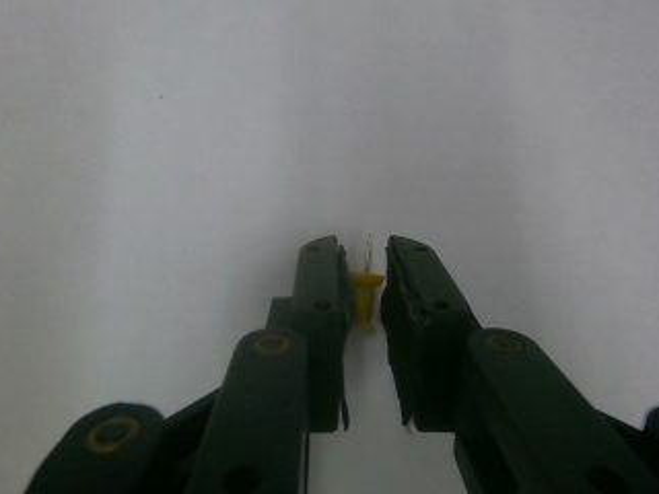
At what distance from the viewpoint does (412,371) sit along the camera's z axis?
7.6 centimetres

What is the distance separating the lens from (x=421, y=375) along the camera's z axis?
0.242 ft

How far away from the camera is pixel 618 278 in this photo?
0.12m

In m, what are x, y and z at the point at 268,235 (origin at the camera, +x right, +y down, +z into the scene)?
(-0.016, -0.003, 0.114)

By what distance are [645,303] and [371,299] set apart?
81mm

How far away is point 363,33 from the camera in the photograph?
12.9 centimetres

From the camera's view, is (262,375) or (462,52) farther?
(462,52)

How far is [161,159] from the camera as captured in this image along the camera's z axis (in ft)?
0.37

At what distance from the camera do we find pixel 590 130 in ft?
0.43

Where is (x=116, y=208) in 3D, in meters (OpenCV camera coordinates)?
(-0.053, -0.009, 0.110)

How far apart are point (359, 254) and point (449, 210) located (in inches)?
1.11

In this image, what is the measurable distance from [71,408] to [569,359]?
0.408ft

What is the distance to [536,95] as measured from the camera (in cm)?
13.2

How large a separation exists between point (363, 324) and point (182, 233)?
0.165 ft

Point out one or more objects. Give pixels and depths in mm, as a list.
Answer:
- small yellow pin (363,297): 102 mm

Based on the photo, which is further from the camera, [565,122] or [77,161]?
[565,122]

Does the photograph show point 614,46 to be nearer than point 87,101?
No

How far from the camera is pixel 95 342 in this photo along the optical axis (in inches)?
4.06
